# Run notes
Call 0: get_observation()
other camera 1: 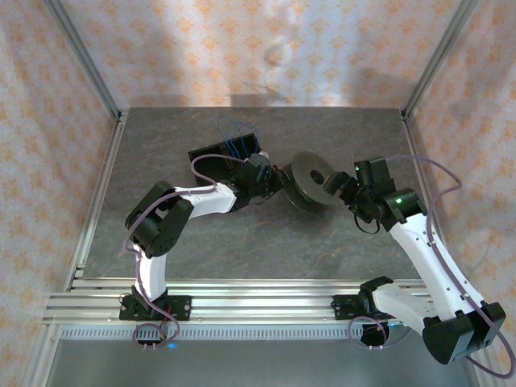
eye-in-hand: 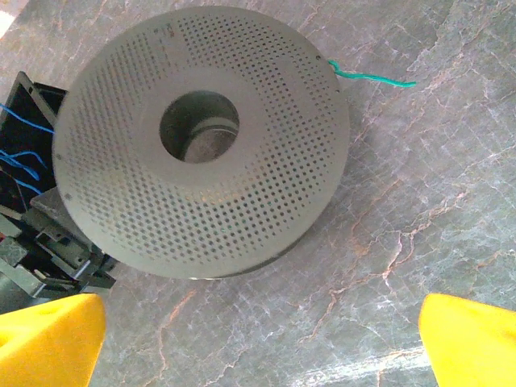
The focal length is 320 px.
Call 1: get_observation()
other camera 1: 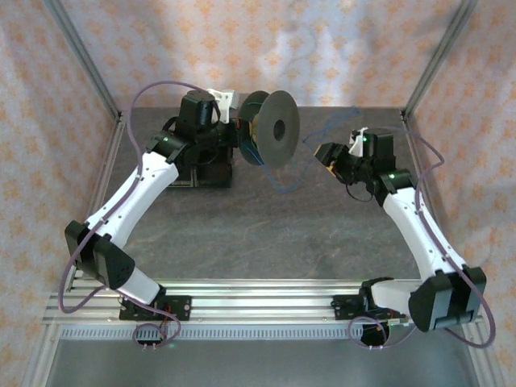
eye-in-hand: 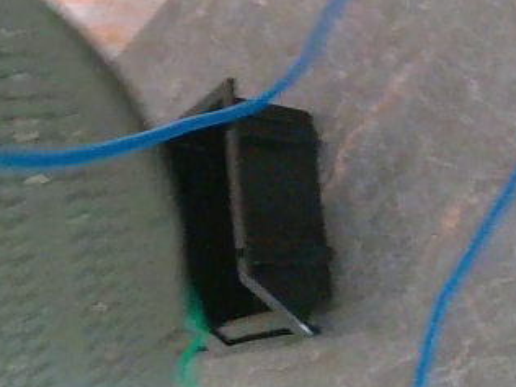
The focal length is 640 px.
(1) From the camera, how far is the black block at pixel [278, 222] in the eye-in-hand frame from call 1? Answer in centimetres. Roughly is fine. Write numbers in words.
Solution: forty-four centimetres
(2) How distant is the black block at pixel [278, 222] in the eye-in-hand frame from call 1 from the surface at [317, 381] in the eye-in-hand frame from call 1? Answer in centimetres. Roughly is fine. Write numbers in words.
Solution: twelve centimetres
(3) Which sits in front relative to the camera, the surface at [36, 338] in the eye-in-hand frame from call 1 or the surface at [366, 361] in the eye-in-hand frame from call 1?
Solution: the surface at [36, 338] in the eye-in-hand frame from call 1
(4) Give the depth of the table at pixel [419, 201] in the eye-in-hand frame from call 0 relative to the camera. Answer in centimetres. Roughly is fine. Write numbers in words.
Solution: twenty-five centimetres
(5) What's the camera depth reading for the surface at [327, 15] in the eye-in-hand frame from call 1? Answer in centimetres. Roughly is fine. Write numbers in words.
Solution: forty-nine centimetres
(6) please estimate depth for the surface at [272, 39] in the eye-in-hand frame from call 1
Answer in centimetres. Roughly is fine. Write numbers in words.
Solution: fifty-six centimetres
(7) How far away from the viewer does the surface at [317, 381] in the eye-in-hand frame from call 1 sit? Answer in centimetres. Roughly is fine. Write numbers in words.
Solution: forty-seven centimetres
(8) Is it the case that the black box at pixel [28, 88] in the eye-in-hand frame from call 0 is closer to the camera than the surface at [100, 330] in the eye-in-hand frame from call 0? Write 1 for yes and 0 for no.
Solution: 0
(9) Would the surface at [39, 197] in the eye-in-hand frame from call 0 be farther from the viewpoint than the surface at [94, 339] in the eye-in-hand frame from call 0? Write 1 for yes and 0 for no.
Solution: 1
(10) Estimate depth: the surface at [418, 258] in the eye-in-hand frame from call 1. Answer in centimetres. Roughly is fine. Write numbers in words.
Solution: thirty-nine centimetres
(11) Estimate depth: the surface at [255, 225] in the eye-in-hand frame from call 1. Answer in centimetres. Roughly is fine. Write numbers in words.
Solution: forty-three centimetres
